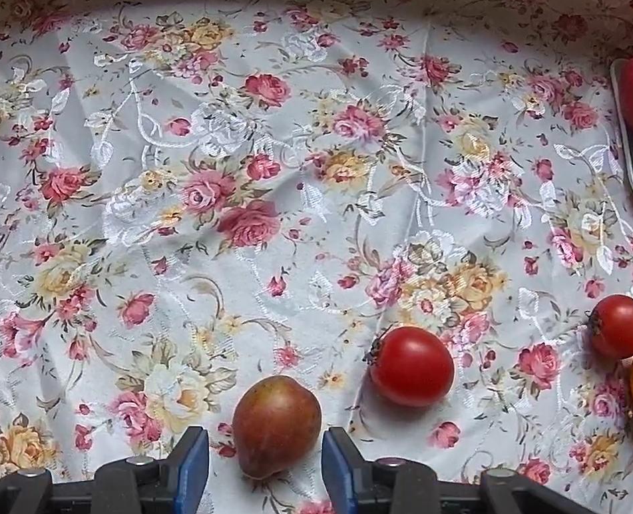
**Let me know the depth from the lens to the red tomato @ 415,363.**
Approx. 20.2 cm.

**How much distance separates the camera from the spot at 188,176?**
Approx. 25.1 cm.

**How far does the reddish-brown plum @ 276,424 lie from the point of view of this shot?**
Approx. 18.4 cm.

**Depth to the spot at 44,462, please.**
Approx. 19.1 cm.

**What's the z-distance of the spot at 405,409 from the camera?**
Approx. 21.8 cm.

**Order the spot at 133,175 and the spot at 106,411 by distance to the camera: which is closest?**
The spot at 106,411.

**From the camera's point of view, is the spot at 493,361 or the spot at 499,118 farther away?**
The spot at 499,118.

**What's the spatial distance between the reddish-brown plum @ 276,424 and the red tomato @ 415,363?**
Approx. 6.3 cm.

